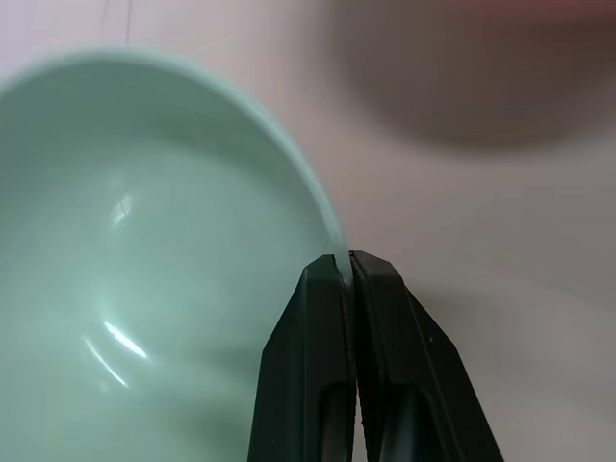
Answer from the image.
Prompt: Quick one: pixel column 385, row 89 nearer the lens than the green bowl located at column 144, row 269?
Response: Nope.

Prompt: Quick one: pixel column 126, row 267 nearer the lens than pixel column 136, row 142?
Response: Nope.

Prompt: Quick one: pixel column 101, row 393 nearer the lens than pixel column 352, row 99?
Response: Yep.

